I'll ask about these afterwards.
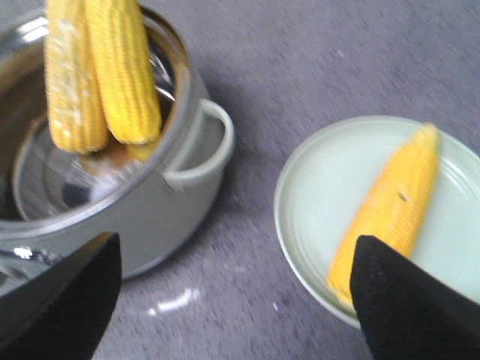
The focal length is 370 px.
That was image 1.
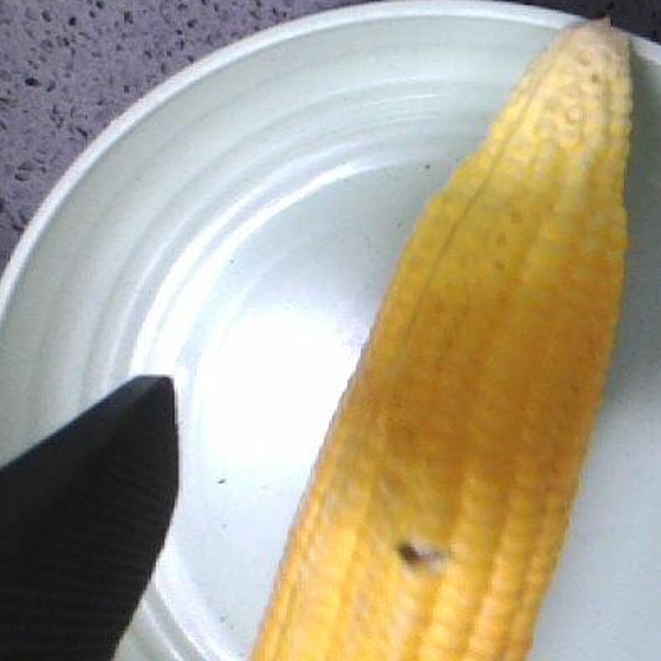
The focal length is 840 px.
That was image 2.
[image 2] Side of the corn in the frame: right.
